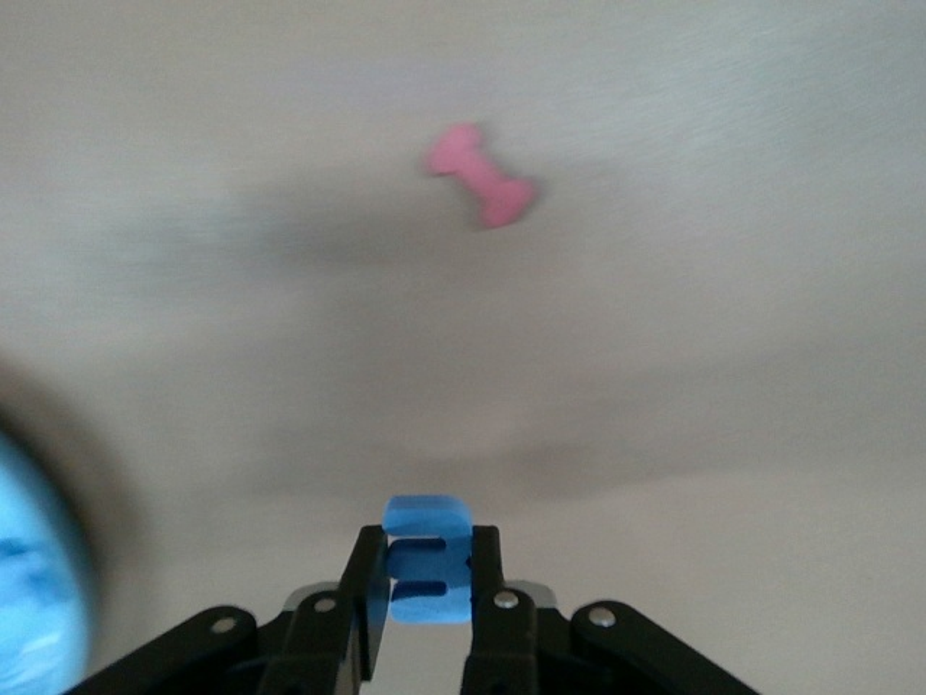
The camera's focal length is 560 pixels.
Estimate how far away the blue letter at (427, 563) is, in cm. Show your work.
True size ≈ 3.6 cm
Edge pixels: (427, 495), (427, 623)
Size in the image = 623 − 495 = 128 px
Depth = focal length × true size / size in the image = 560 × 3.6 / 128 = 15.8 cm
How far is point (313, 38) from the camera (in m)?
0.164
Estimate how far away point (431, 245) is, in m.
0.179
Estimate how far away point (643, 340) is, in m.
0.183
